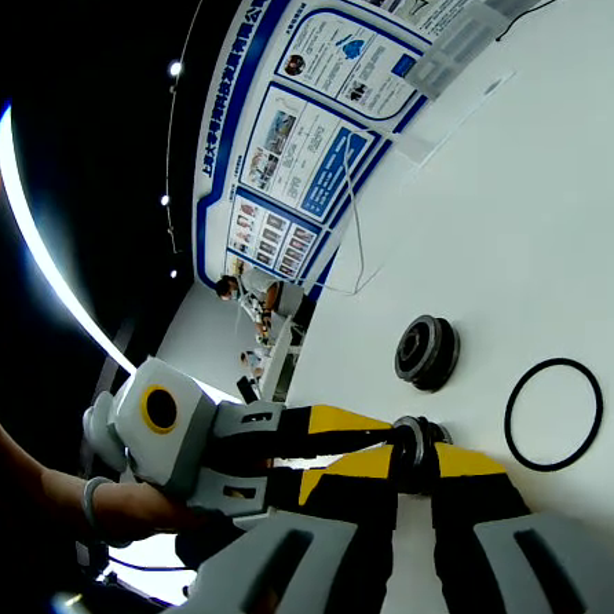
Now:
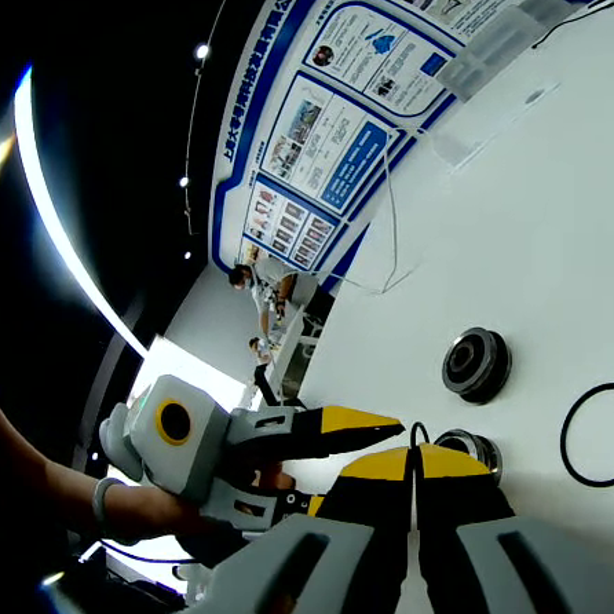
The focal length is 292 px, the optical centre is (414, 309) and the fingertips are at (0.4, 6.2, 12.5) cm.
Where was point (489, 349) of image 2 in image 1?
[433, 335]
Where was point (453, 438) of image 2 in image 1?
[403, 425]
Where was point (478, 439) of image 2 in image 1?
[428, 425]
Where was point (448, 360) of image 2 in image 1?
[399, 349]
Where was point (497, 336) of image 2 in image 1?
[444, 322]
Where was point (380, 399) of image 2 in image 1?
[355, 398]
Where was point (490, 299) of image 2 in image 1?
[442, 288]
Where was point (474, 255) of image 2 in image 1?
[430, 247]
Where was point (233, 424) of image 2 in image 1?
[220, 415]
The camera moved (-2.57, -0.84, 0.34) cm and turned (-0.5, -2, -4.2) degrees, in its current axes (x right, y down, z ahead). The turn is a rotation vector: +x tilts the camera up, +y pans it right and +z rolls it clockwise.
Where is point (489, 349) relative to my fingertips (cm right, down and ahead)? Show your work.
Same point in image 1: (433, 335)
Lens distortion: small
Without the rotation = (433, 335) rotated by (0.5, 2, 4.2) degrees = (441, 334)
Shift in x = 441 − 489 = -48 px
Pixels from centre = 441 − 414 = 27 px
Depth = (focal length × move right − pixels from centre × move ahead) ÷ shift = (292 × (-2.57) − 27 × 0.34) ÷ (-48) = (-750.44 − 9.18) ÷ (-48) = -759.62 ÷ (-48) = 15.8 cm
Right of the camera = (x − centre x) × depth ÷ focal length = (489 − 414) × 15.8 ÷ 292 = 4.1 cm
Down from the camera = (y − centre y) × depth ÷ focal length = (349 − 309) × 15.8 ÷ 292 = 2.2 cm
Offset = (right, down, depth) − fingertips = (4.1, 2.2, 15.8) − (0.4, 6.2, 12.5) = (3.7, -4.0, 3.3) cm
Between the fingers? no
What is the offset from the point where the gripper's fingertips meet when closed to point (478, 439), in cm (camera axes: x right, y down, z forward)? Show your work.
Same point in image 1: (428, 425)
Lens distortion: too large to triangulate
Depth by eye ≈ 13.2 cm
Right of the camera ≈ 3.2 cm
Down from the camera ≈ 6.5 cm
Offset = (right, down, depth) − fingertips = (3.2, 6.5, 13.2) − (0.4, 6.2, 12.5) = (2.8, 0.3, 0.7) cm
Between the fingers? maybe
